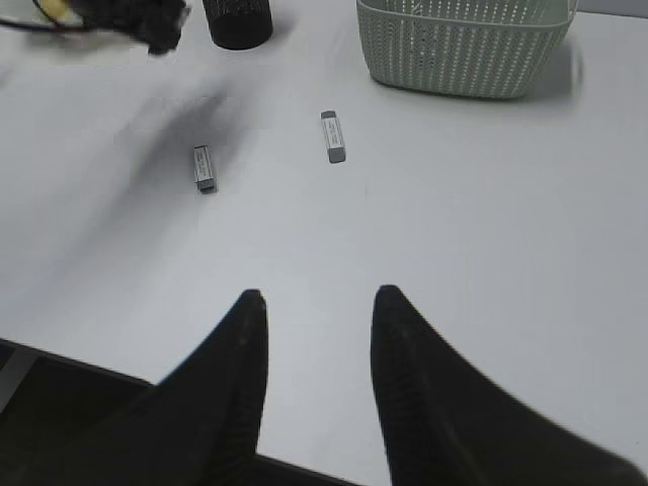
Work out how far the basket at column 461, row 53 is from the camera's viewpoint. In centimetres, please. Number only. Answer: 45.3
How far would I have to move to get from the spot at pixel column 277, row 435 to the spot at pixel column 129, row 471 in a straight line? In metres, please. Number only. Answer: 0.275
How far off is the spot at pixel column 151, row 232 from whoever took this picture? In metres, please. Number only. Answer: 0.415
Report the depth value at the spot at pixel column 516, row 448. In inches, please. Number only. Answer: 2.4
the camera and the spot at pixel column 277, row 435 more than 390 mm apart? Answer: No
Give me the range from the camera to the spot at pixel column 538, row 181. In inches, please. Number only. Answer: 16.7
